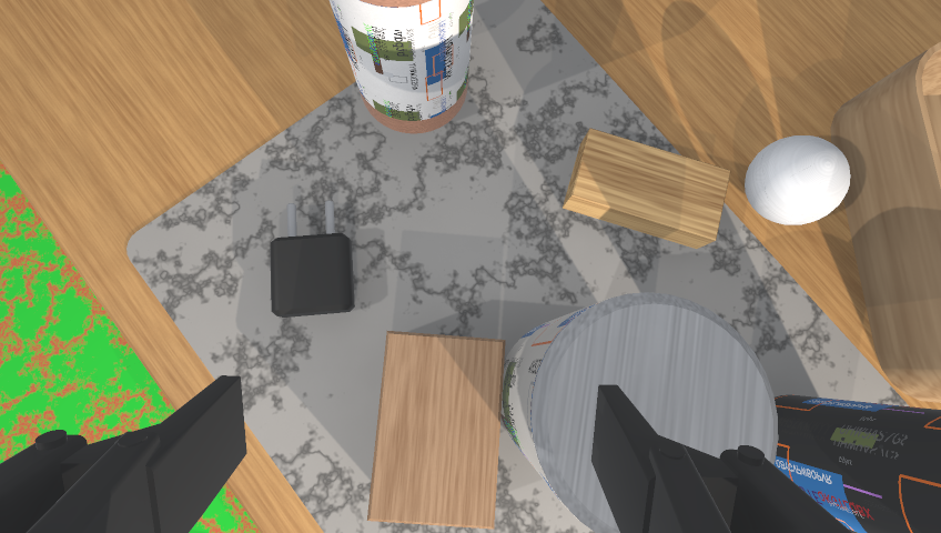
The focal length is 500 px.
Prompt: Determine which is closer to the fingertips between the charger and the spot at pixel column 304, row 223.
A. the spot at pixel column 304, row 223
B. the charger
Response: B. the charger

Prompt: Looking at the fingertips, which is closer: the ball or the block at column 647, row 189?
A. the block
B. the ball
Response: A. the block

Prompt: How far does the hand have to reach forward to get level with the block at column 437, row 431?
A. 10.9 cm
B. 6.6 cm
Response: B. 6.6 cm

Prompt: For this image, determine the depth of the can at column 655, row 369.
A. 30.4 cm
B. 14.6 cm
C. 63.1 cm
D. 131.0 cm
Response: B. 14.6 cm

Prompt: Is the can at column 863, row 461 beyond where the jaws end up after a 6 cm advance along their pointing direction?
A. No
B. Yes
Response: A. No

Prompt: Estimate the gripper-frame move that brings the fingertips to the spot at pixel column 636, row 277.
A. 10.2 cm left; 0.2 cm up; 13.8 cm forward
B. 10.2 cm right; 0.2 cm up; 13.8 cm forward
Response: B. 10.2 cm right; 0.2 cm up; 13.8 cm forward

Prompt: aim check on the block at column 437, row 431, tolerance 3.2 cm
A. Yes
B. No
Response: B. No

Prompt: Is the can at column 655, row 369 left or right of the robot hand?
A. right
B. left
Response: A. right

